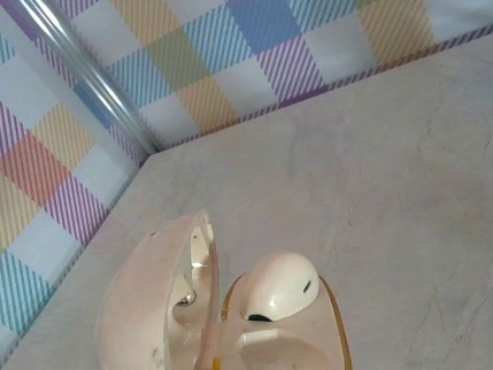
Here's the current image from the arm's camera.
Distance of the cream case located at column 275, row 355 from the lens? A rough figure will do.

3 inches.

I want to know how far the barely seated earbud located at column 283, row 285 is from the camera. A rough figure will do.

3 inches.

